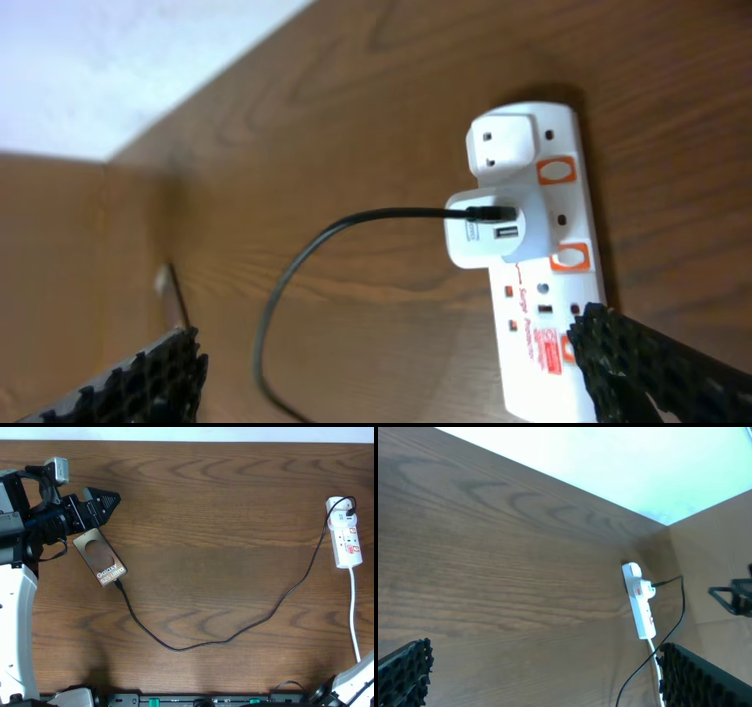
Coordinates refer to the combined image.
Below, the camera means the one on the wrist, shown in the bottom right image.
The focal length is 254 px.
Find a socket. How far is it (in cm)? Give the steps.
Position in the image: (639, 602)
Opposite edges: (634, 562), (653, 637)
Size in pixels = √((653 - 634)² + (637 - 562)²) = 77 px
Real size ≈ 20.8 cm
Distance = focal length · real size / size in pixels = 254 · 20.8 / 77 = 68.6 cm
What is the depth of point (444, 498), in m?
0.404
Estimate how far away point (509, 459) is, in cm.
54.0
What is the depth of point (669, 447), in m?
0.593
